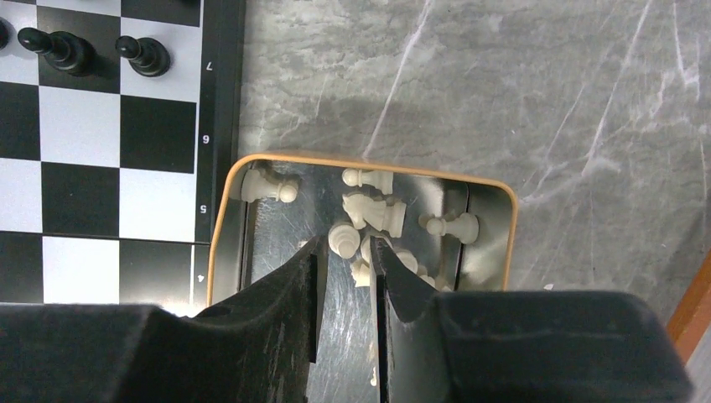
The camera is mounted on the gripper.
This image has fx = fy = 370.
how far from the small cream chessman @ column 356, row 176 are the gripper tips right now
4.3 cm
